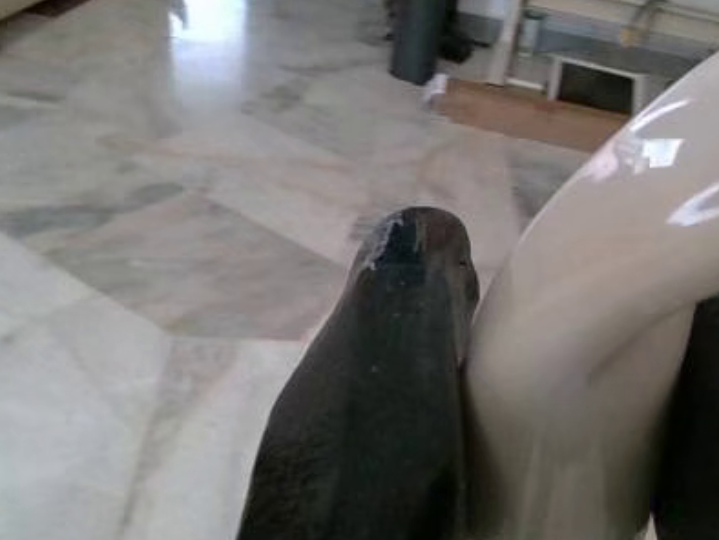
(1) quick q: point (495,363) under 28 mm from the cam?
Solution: No.
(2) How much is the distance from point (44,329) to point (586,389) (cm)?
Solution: 112.7 cm.
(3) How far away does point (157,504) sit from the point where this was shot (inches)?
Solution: 35.6 in.
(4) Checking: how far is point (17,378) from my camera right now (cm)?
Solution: 101.6 cm.
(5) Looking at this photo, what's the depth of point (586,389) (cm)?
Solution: 6.1 cm.
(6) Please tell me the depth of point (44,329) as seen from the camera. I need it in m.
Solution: 1.085 m.
